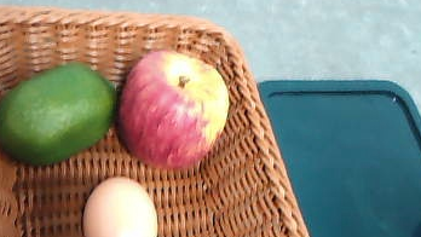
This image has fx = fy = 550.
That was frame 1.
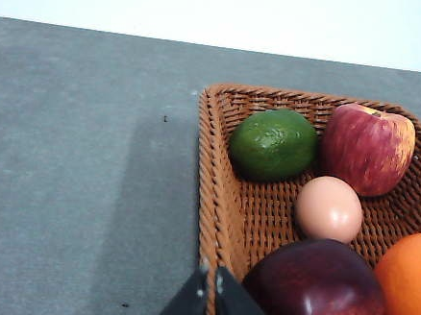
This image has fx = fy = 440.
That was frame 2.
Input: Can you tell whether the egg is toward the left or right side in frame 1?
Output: left
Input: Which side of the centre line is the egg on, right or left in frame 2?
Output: right
